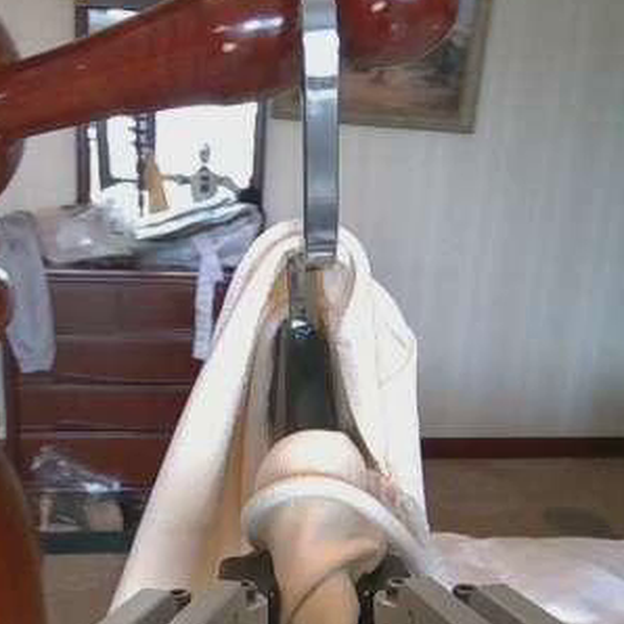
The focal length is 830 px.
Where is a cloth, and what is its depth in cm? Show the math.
Pixel: (32, 342)
Endpoints: (14, 212), (36, 372)
Apparent size = sqrt((36 - 14)^2 + (372 - 212)^2) = 162 px
True size ≈ 54.8 cm
Distance from the camera = focal length * true size / apparent size = 830 * 54.8 / 162 = 280.8 cm
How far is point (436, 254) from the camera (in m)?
3.43
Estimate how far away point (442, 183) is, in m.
3.34
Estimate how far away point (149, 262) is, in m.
2.86
